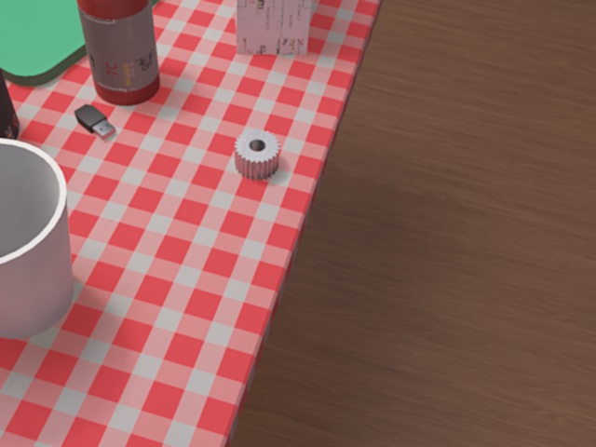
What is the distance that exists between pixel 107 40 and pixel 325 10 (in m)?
0.216

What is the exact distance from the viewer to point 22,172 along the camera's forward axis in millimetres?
405

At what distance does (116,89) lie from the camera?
533mm

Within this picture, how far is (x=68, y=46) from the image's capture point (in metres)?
0.574

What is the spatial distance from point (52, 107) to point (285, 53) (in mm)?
189

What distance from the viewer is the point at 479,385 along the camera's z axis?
109.8cm

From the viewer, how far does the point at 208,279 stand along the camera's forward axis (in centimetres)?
46.0

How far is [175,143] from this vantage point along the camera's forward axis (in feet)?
1.729

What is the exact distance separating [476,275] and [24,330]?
92.4cm

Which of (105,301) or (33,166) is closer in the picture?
(33,166)

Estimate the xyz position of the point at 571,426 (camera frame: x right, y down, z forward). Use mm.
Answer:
(406, 301, 1069)

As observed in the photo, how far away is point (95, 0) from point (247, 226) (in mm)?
179

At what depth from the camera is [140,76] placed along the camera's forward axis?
529 millimetres

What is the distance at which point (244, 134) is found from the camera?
0.510 metres

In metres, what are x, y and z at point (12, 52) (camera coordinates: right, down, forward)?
(-0.224, -0.134, 0.565)

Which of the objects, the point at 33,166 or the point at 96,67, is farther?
the point at 96,67
